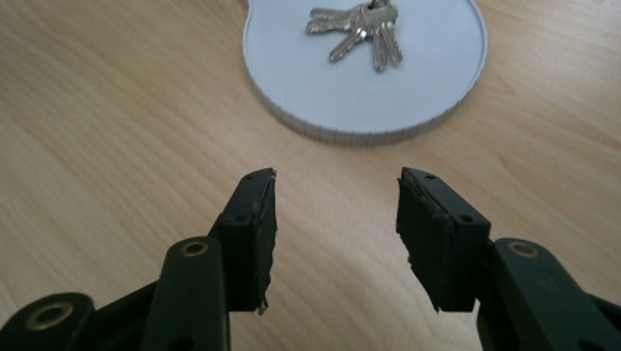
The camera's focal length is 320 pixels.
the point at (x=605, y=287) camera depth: 16.3 cm
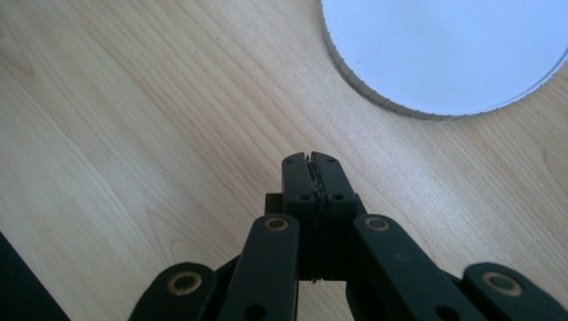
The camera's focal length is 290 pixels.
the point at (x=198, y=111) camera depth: 21.3 cm
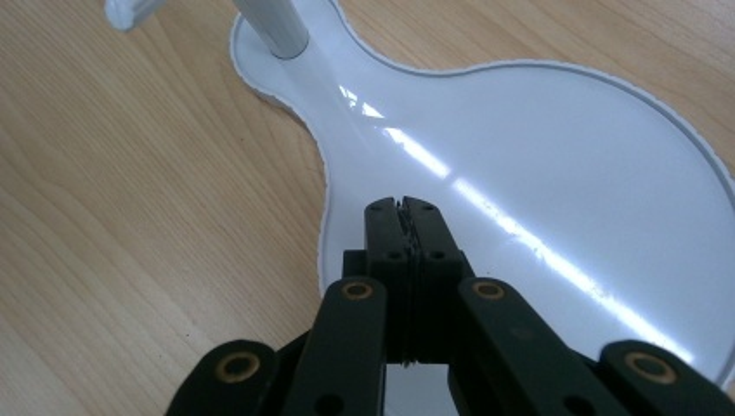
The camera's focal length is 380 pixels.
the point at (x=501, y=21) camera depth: 17.6 cm
